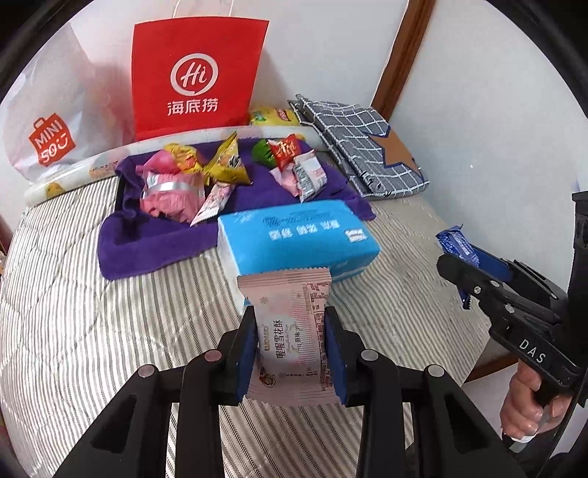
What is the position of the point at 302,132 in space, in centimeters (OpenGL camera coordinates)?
(2.6, 25.5, -42.0)

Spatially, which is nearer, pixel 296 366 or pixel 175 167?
pixel 296 366

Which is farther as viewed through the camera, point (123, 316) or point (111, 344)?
point (123, 316)

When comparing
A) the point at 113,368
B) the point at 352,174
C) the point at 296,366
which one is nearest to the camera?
the point at 296,366

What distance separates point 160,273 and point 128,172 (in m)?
0.184

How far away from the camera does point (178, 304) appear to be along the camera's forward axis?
0.202 m

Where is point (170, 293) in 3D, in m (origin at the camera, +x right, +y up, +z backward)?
(-0.123, -0.040, -0.206)

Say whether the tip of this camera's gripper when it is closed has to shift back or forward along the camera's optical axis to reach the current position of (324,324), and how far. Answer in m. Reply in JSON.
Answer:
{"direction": "back", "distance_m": 0.022}

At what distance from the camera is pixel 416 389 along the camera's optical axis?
6.1 cm

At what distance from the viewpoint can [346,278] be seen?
0.879 ft

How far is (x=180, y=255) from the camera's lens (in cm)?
22.2

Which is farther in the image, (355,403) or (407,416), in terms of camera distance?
(407,416)

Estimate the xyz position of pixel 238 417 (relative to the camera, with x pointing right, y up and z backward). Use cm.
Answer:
(-4.4, -13.8, -15.1)

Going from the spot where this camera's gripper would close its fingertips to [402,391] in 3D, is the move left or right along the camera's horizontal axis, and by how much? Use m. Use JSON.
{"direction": "right", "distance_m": 0.041}

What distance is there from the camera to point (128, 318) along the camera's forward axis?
0.176m

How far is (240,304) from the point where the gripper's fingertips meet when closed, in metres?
0.085

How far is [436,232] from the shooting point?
39.9cm

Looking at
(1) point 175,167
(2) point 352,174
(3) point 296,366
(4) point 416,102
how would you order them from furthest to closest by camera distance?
(4) point 416,102 > (2) point 352,174 > (1) point 175,167 > (3) point 296,366

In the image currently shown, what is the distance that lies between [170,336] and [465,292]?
249mm

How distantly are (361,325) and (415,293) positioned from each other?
10.9 cm

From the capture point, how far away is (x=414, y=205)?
0.439 meters

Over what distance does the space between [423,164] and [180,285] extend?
2.278ft

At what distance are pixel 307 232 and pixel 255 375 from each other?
0.477 ft

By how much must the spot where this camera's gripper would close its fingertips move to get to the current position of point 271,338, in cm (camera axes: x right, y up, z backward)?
(-0.9, -0.7, 2.5)

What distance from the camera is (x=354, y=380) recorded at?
0.068 metres

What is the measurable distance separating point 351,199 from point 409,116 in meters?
0.501

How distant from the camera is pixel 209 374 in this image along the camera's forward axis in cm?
6.6
